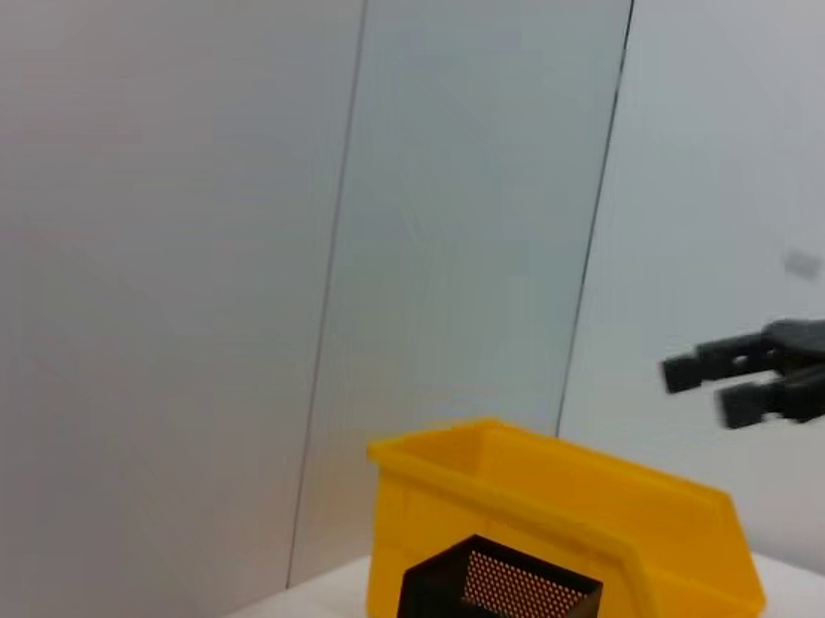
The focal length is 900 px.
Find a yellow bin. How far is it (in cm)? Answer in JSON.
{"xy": [657, 535], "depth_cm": 58.2}
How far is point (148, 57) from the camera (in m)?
0.434
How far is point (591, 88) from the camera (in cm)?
82.2
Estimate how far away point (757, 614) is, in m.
0.539
